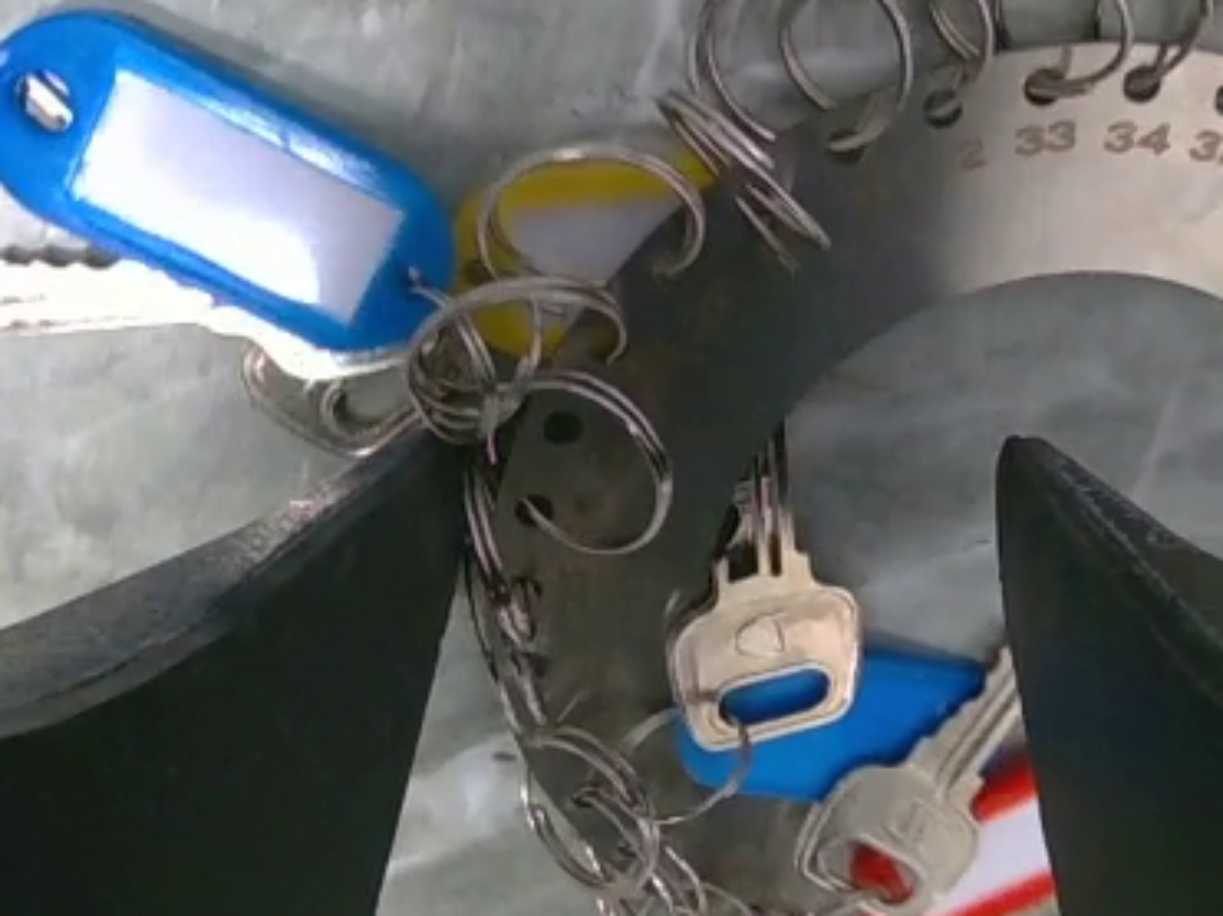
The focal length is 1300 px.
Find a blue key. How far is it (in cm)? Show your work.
Position in the image: (159, 153)
Endpoints: (166, 270), (259, 84)
Size in pixels = sqrt((259 - 166)^2 + (270 - 84)^2) = 208 px
True size: about 2.2 cm
Depth = focal length * true size / size in pixels = 1300 * 2.2 / 208 = 13.8 cm
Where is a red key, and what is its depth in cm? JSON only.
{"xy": [1010, 878], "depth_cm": 18.7}
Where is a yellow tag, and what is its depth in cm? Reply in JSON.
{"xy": [575, 219], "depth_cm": 14.2}
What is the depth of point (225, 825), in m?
0.089
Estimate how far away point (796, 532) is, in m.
0.161
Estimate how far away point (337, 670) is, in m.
0.110
